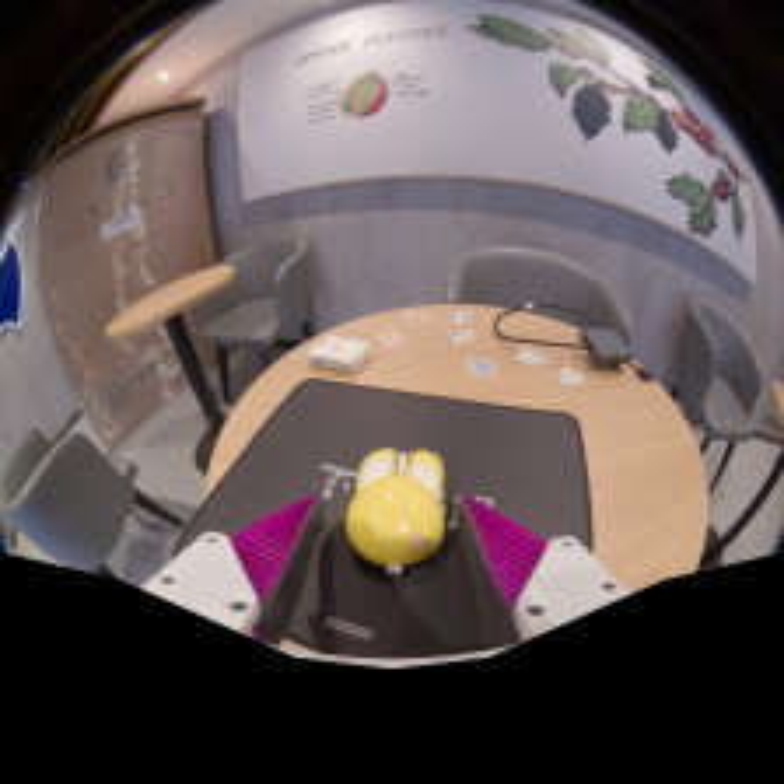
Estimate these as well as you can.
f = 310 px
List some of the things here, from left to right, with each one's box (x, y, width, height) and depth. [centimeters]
- round wooden table: [105, 266, 129, 206], 66.1 cm
- black mat: [175, 382, 417, 272], 23.0 cm
- gray chair: [200, 238, 112, 164], 158.3 cm
- round wooden table: [206, 304, 504, 288], 21.0 cm
- white card box: [308, 336, 63, 38], 35.2 cm
- yellow toy: [346, 448, 98, 122], 16.0 cm
- small sticker: [374, 329, 28, 17], 41.9 cm
- gray chair: [448, 245, 182, 98], 99.4 cm
- small sticker: [448, 329, 28, 17], 40.9 cm
- small sticker: [466, 357, 31, 21], 35.3 cm
- small sticker: [514, 350, 36, 18], 36.1 cm
- small sticker: [560, 368, 24, 17], 32.8 cm

